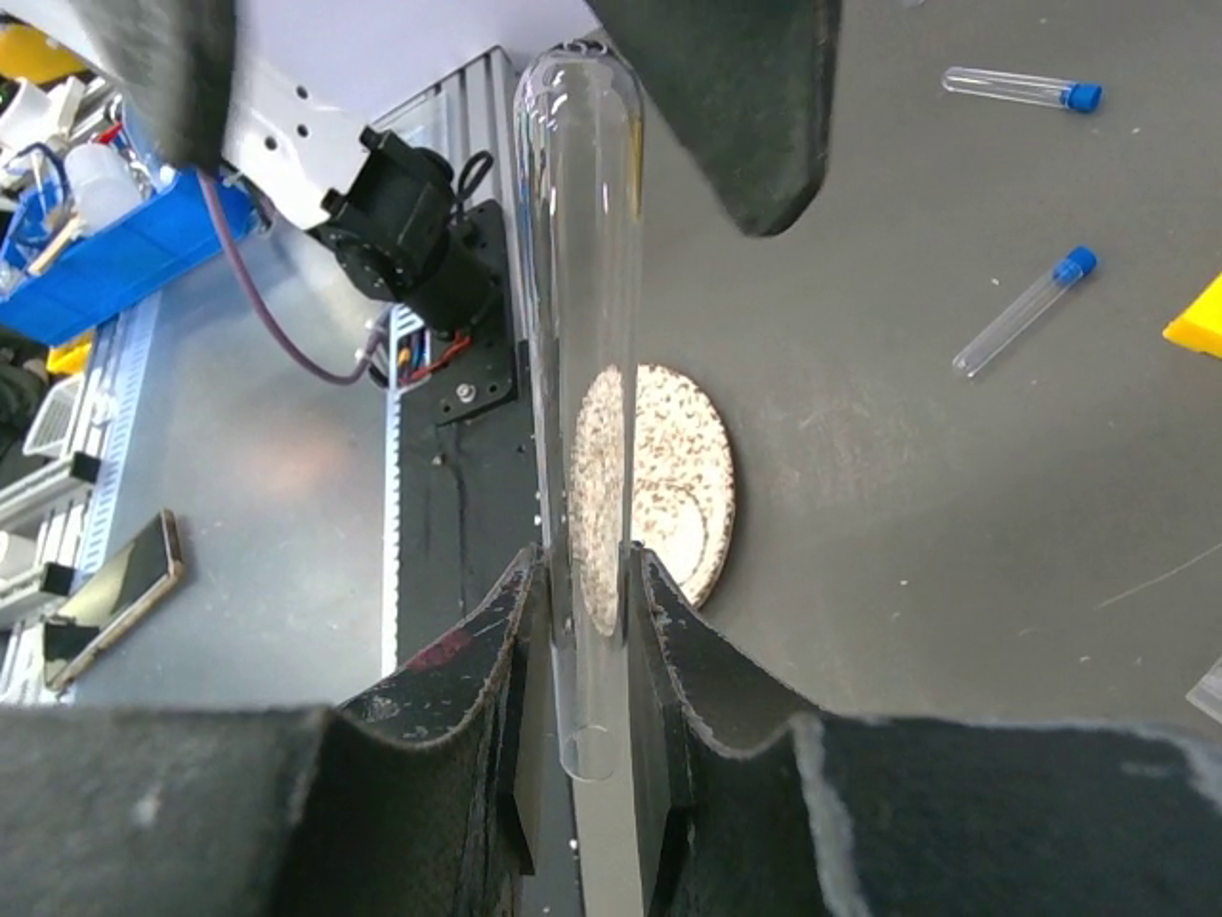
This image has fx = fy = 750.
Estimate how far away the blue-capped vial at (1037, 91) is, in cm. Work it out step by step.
Actual size: about 9.0 cm
Edges: (942, 79), (1101, 99)
Size in the image = sqrt((1101 - 942)^2 + (99 - 79)^2) = 160 px
Depth = focal length * actual size / size in the image = 750 * 9.0 / 160 = 42.2 cm
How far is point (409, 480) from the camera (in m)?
0.536
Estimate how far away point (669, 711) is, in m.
0.075
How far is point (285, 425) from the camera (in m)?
0.634
